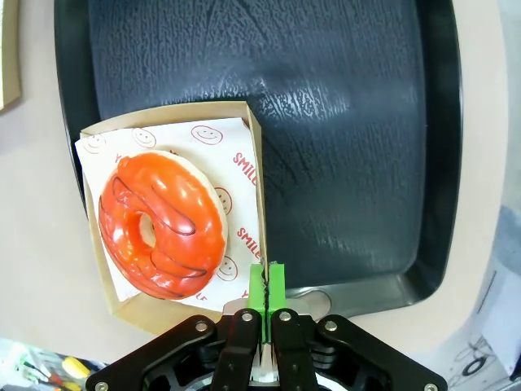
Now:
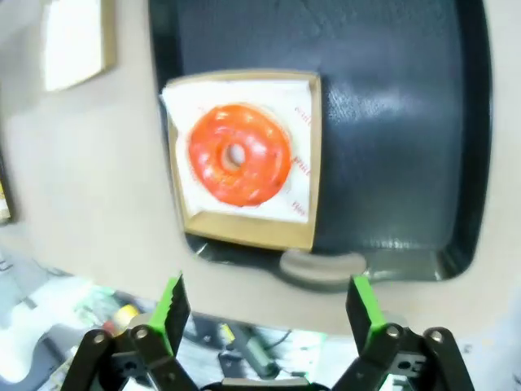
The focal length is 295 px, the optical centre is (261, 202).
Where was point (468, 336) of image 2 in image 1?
[438, 340]
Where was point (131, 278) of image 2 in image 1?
[68, 339]
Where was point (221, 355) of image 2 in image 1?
out of view
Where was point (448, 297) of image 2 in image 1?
[416, 311]
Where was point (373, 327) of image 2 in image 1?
on the gripper
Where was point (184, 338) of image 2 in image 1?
hidden
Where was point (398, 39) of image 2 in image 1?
[356, 48]
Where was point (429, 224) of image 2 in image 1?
[393, 248]
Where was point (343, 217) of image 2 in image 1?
[300, 255]
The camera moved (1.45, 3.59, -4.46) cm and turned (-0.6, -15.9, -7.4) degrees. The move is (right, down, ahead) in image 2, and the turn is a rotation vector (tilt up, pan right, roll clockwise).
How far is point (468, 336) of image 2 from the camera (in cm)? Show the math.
In image 1: (438, 340)
Lens distortion: too large to triangulate
Depth ≈ 26.8 cm
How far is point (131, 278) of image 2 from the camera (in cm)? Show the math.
In image 1: (68, 339)
Lens distortion: too large to triangulate
Depth ≈ 42.2 cm
